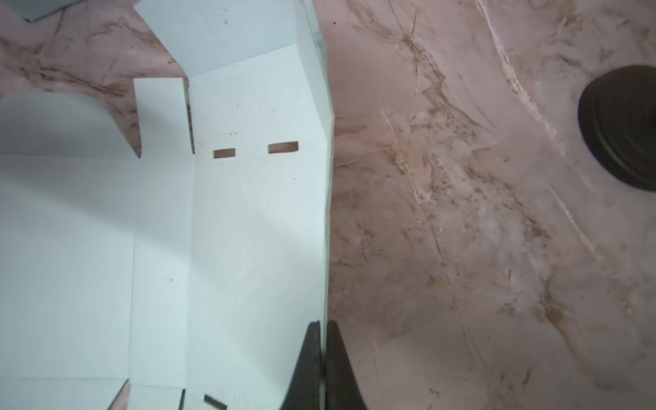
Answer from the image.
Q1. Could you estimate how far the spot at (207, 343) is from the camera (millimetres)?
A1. The spot at (207, 343) is at a depth of 133 millimetres.

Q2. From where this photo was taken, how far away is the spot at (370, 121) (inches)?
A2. Measured from the camera, the spot at (370, 121) is 8 inches away.

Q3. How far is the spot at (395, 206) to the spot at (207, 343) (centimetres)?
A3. The distance from the spot at (395, 206) to the spot at (207, 343) is 16 centimetres.

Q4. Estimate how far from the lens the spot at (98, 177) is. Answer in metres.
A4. The depth of the spot at (98, 177) is 0.16 metres.

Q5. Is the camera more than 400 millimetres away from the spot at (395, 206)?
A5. Nope

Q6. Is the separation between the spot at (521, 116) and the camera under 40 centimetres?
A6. Yep

